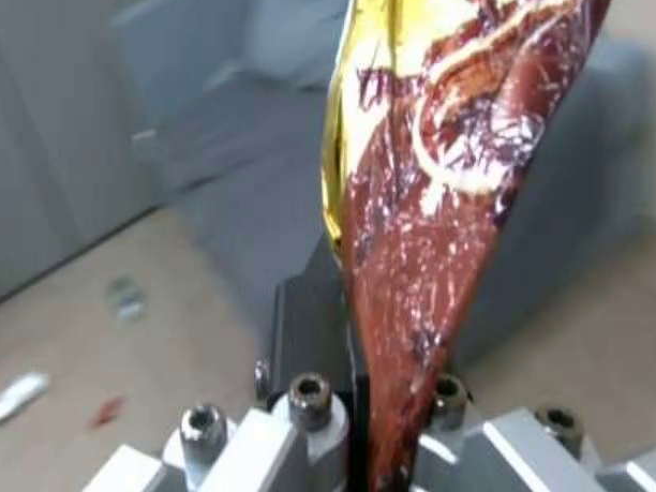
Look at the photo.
1. Estimate the distance from the camera to the point at x=215, y=348.
(1) 2.56m
(2) 5.01m
(3) 9.81m
(4) 1.31m
(4)
2. Depth reading at the point at x=256, y=258?
(1) 1.34m
(2) 0.87m
(2)
3. Check whether the point at x=90, y=74 lies at a greater depth than the point at x=306, y=39.
(1) No
(2) Yes
(2)
4. If I drew a straight line from the point at x=215, y=348 to the point at x=90, y=74, how long would it be?
(1) 0.89m
(2) 1.92m
(1)
5. The point at x=572, y=179 — depth?
(1) 0.40m
(2) 0.87m
(2)
6. Compute the depth of the point at x=53, y=33 in camera coordinates.
(1) 1.61m
(2) 0.91m
(3) 0.52m
(4) 2.83m
(1)
